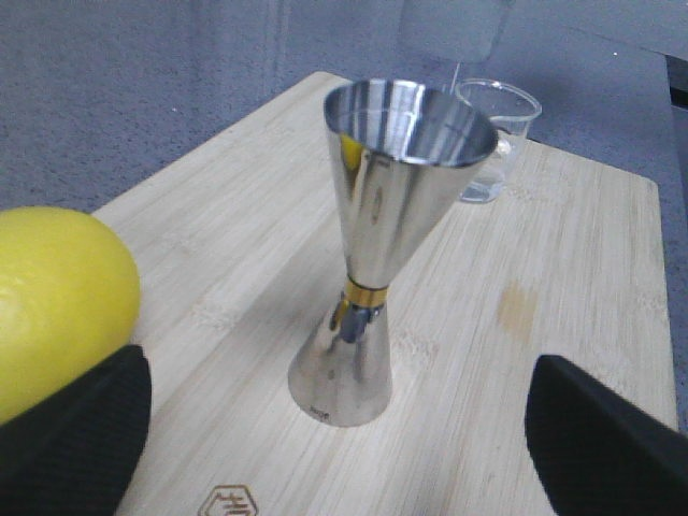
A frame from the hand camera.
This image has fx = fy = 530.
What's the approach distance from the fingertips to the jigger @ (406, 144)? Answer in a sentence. The approach depth from the fingertips to the jigger is about 2.6 in.
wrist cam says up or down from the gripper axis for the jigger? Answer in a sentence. For the fingers to point right at the jigger, the wrist-cam view says move up.
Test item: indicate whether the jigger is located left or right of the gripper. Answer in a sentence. The side of the gripper that the jigger is on is the right.
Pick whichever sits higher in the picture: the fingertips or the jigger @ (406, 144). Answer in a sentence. In the picture, the jigger @ (406, 144) appears higher than the fingertips.
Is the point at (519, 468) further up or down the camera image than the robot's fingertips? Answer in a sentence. The point at (519, 468) is further down in the camera image.
